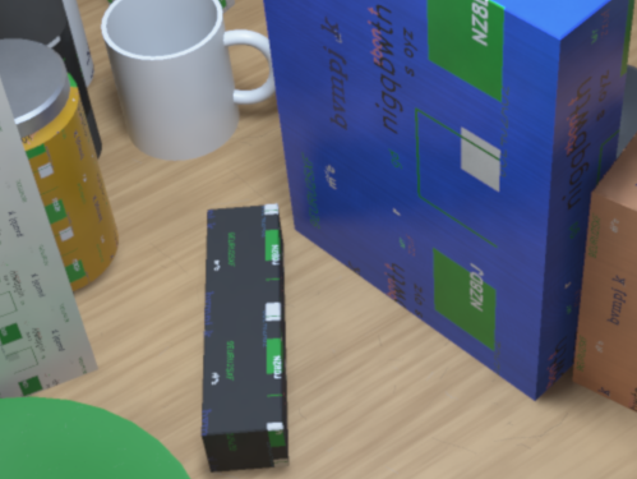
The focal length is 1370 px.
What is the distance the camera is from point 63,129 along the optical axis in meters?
0.78

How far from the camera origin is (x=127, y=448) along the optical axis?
77.5cm

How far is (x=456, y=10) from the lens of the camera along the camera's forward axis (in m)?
0.63

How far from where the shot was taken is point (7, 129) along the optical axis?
678mm

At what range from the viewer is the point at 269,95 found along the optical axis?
94.0 centimetres

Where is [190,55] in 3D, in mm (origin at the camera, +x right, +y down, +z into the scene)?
(-82, -118, 882)

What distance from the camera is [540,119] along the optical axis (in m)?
0.63

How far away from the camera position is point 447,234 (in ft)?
2.47

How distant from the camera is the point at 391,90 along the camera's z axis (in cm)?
70.9

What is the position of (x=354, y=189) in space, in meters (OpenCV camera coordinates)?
(0.021, -0.029, 0.802)

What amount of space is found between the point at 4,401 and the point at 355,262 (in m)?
0.23

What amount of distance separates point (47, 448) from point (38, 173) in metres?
0.16

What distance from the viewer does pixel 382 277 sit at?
33.16 inches

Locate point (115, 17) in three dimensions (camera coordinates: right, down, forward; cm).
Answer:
(-13.6, -14.9, 92.1)
